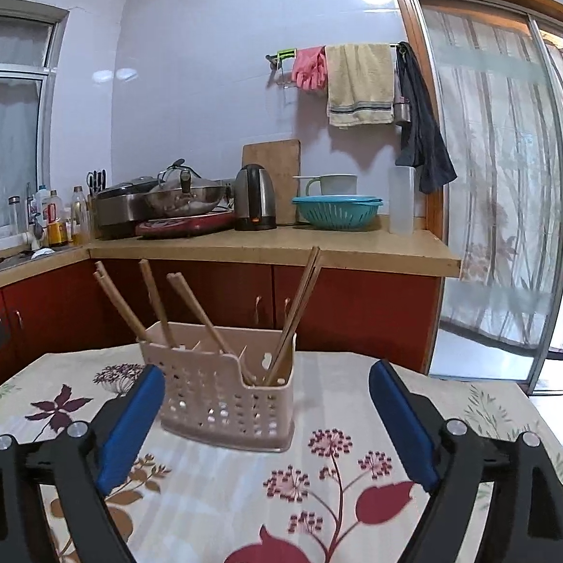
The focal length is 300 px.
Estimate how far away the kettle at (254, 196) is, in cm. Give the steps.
Physical size ≈ 13.6 cm
Opposite edges: (234, 198), (275, 196)
Apparent size = √((275 - 234)² + (198 - 196)²) = 41 px
Depth = focal length · physical size / apparent size = 300 · 13.6 / 41 = 99.5 cm
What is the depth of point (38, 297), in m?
0.751
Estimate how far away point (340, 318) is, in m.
0.635
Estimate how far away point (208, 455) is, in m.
0.324
